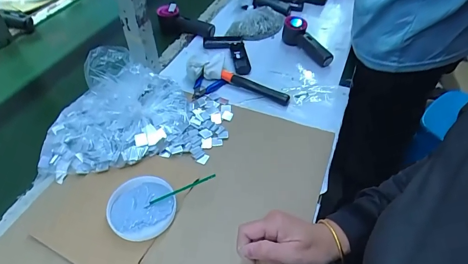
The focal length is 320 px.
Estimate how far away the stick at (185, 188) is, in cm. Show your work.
Edge pixels: (147, 205), (215, 174)
True size ~ 11.7 cm
Apparent size = sqrt((215 - 147)**2 + (205 - 174)**2) = 75 px
Distance = focal length * true size / apparent size = 320 * 11.7 / 75 = 49.9 cm
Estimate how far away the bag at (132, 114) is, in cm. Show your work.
Edge pixels: (46, 136), (228, 136)
True size ~ 32.7 cm
Apparent size = 228 - 46 = 182 px
Distance = focal length * true size / apparent size = 320 * 32.7 / 182 = 57.5 cm
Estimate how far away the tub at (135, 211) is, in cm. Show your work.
Edge pixels: (106, 208), (176, 208)
True size ~ 10.9 cm
Apparent size = 176 - 106 = 70 px
Distance = focal length * true size / apparent size = 320 * 10.9 / 70 = 49.8 cm
